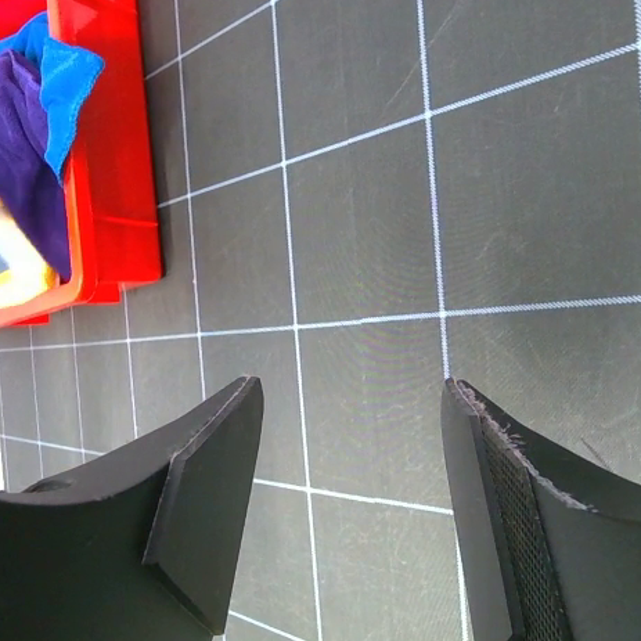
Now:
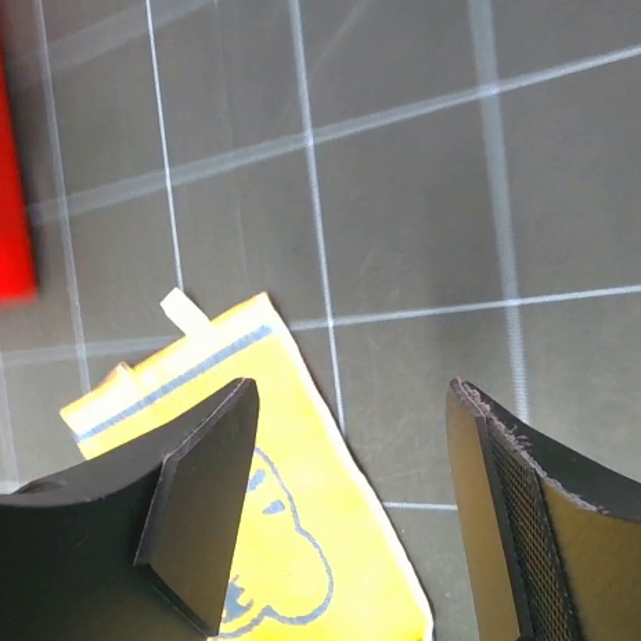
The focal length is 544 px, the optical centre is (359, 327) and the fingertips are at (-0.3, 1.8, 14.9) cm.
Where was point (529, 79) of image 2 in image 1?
out of view
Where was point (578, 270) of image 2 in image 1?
out of view
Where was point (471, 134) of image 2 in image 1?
[614, 96]
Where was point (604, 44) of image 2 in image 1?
out of view
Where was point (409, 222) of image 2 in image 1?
[535, 202]
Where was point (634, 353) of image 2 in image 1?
out of view
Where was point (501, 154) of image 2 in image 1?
out of view
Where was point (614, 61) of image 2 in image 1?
out of view
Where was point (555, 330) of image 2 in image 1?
out of view
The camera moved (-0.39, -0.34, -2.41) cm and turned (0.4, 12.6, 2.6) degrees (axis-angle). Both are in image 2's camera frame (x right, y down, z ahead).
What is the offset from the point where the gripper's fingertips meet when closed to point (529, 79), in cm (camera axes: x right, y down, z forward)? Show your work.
Match in image 1: out of view, so can't triangulate
Estimated depth: about 26.4 cm
Right of the camera: about 8.3 cm
Down from the camera: about -12.2 cm
From the fingertips = (right, down, depth) - fingertips = (8.3, -12.2, 26.4) - (-0.3, 1.8, 14.9) = (8.6, -14.0, 11.5) cm
Between the fingers? no
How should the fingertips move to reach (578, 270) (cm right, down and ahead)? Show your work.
Match in image 1: out of view, so can't triangulate
Estimated depth: about 26.2 cm
Right of the camera = (x - centre x) * depth / focal length = (578 - 359) * 26.2 / 544 = 10.5 cm
Down from the camera = (y - centre y) * depth / focal length = (270 - 327) * 26.2 / 544 = -2.7 cm
From the fingertips = (right, down, depth) - fingertips = (10.5, -2.7, 26.2) - (-0.3, 1.8, 14.9) = (10.8, -4.5, 11.3) cm
Between the fingers? no
